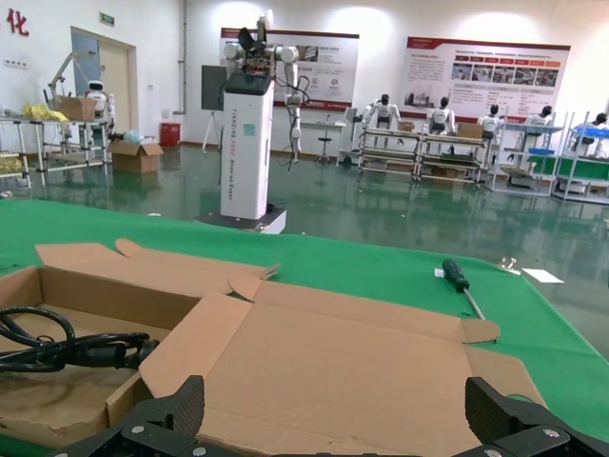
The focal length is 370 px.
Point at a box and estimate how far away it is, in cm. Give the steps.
Pixel: (131, 157)
Opposite edges: (113, 156), (158, 158)
Size in the image = √((158 − 113)² + (158 − 156)²) = 45 px
True size ≈ 61.2 cm
Distance = focal length × true size ÷ size in the image = 370 × 61.2 ÷ 45 = 503.2 cm
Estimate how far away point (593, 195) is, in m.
5.431
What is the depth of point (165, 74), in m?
6.730
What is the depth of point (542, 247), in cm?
341.4
